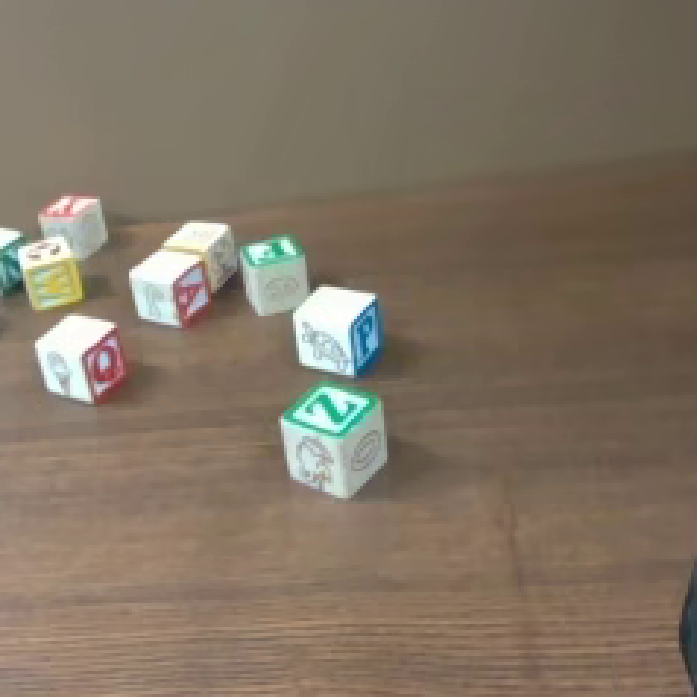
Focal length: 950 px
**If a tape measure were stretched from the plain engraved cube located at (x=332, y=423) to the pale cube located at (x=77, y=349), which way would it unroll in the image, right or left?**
Left.

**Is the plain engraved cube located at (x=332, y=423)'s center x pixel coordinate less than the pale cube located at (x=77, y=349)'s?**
No.

